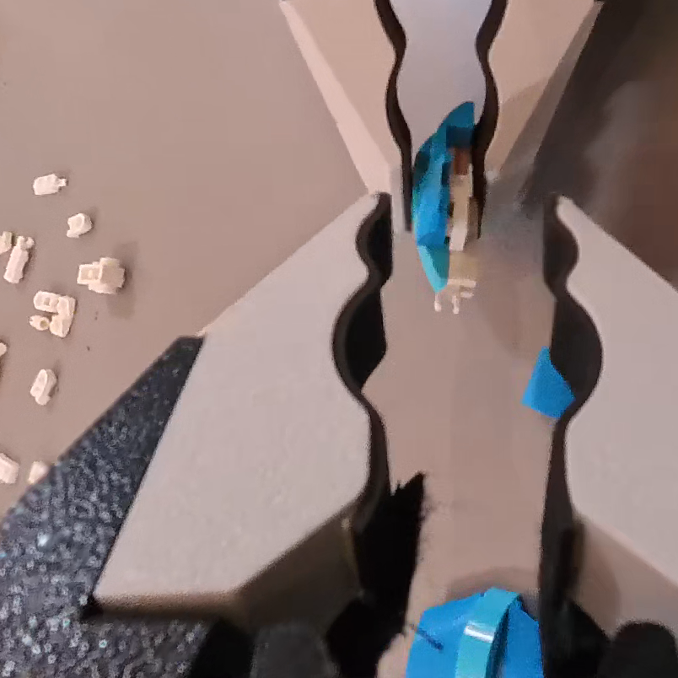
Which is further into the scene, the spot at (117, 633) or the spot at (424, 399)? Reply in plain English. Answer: Probably the spot at (424, 399).
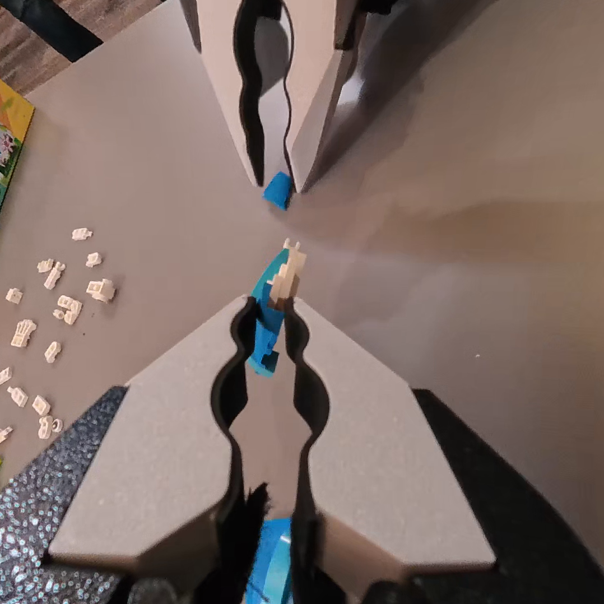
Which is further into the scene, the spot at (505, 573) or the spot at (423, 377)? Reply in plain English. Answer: Probably the spot at (423, 377).
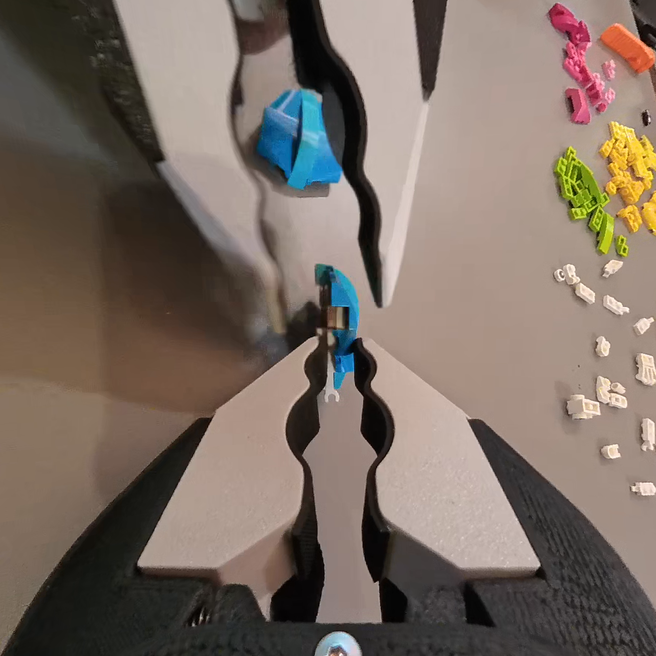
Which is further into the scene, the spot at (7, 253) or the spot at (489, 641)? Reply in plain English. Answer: Probably the spot at (7, 253).
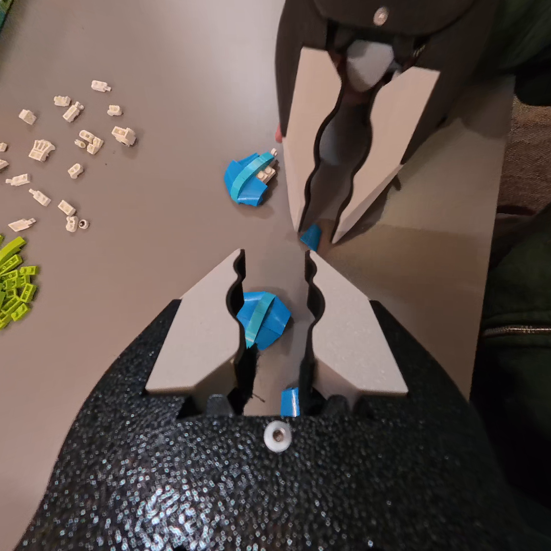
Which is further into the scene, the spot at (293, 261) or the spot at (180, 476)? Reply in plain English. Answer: Probably the spot at (293, 261).
